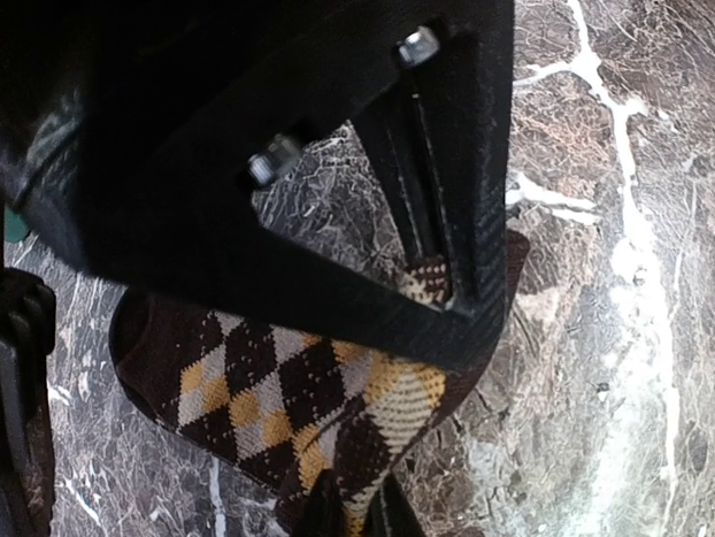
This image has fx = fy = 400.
For this image, determine the depth of the spot at [617, 271].
Answer:
About 11.3 centimetres.
From the spot at [185, 420], how far is the spot at [190, 394]?
Answer:
Estimated: 1.1 centimetres.
I want to know how far the spot at [660, 155] is from the spot at [240, 205].
Answer:
About 15.3 centimetres, straight-line.
